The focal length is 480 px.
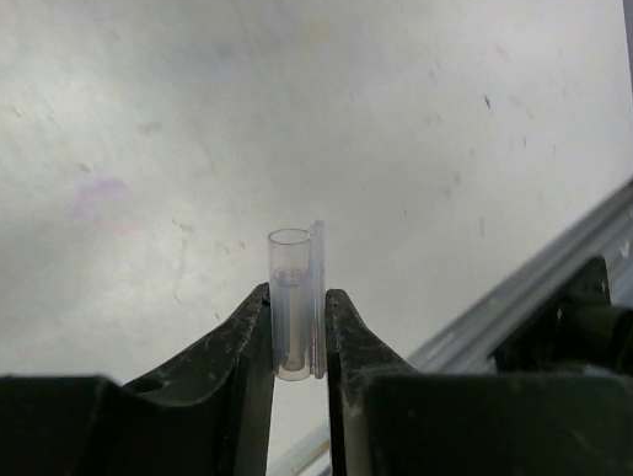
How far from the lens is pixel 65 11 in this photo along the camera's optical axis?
0.702 ft

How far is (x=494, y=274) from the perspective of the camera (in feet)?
1.37

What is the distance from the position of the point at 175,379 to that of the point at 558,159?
1.563 ft

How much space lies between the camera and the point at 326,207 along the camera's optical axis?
0.30 meters

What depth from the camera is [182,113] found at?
0.25 meters

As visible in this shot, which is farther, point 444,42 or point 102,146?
point 444,42

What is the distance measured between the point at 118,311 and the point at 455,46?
302mm

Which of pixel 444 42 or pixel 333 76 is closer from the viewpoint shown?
pixel 333 76

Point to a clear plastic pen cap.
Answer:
[293,267]

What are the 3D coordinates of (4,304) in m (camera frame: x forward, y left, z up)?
(0.208, 0.135, -0.029)

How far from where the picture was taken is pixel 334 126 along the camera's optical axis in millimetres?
305

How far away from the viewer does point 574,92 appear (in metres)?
0.47

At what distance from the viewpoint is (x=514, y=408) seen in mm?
33

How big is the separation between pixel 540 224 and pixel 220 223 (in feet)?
1.07

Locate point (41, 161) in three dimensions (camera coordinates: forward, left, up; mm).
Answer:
(212, 121, 34)

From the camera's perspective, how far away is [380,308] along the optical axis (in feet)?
1.11

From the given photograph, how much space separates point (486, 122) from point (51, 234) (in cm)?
32.7
